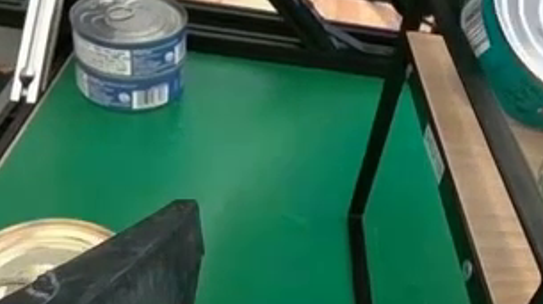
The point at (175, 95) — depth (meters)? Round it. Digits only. 0.48
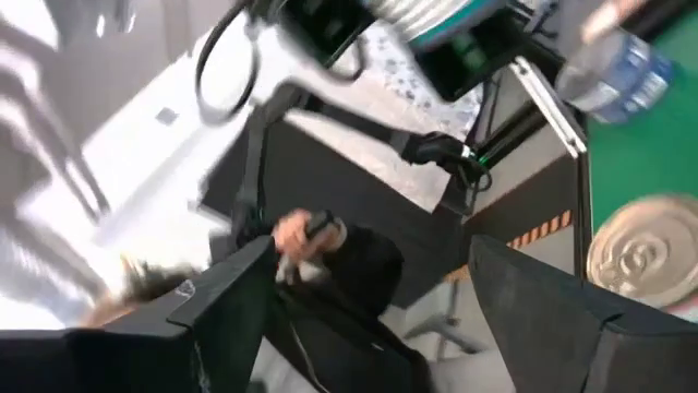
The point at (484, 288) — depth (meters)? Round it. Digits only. 0.10
